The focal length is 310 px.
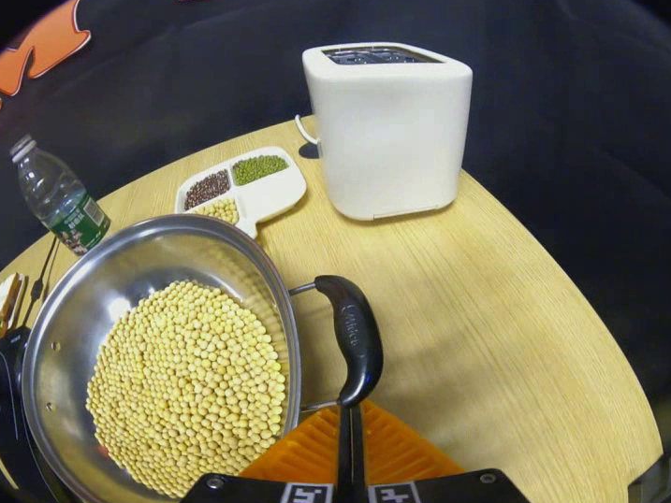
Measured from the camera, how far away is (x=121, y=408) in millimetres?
173

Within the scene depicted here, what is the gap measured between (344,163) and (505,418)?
0.23 m

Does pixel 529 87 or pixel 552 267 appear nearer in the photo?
pixel 552 267

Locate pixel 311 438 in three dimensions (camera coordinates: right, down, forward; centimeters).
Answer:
(-1.0, 8.1, 9.4)

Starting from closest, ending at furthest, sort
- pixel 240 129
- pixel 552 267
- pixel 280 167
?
pixel 552 267 < pixel 280 167 < pixel 240 129

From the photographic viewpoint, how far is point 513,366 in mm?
159

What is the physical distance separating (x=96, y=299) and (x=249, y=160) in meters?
0.27

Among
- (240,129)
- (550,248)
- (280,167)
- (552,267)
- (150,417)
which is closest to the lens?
(150,417)

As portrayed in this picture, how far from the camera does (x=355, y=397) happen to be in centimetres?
11.6

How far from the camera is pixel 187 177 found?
420mm

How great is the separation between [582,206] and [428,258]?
579mm

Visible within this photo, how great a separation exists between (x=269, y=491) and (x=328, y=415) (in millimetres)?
62

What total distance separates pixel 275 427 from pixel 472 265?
0.647 feet

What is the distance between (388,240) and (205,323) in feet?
0.56

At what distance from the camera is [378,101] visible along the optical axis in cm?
17.6

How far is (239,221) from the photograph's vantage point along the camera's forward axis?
285 millimetres

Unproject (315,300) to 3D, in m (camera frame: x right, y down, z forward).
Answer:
(-0.015, 0.042, 0.223)

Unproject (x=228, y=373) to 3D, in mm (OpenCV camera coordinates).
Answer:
(-76, 96, 185)

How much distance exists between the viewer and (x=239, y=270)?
21.7 centimetres

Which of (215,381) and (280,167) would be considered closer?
(215,381)

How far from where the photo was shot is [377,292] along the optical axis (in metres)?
0.22

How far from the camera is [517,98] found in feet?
1.53

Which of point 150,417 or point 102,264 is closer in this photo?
point 150,417
